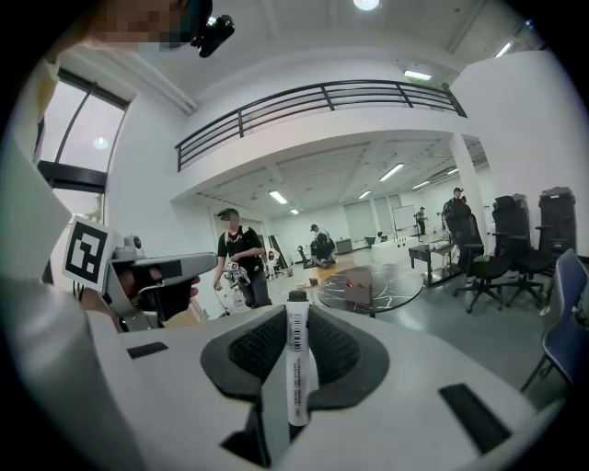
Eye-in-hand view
Of the surface at (x=356, y=147) and the surface at (x=360, y=230), nearest the camera position is the surface at (x=356, y=147).
Between the surface at (x=330, y=290) and the surface at (x=345, y=151), the greater distance from the camera belongs to the surface at (x=345, y=151).
The surface at (x=340, y=161) lies at roughly 9 ft from the camera.
The distance from the camera to the surface at (x=391, y=249) comes out to 14 ft.
The distance from the surface at (x=391, y=249) to the surface at (x=356, y=147) is 11 ft.
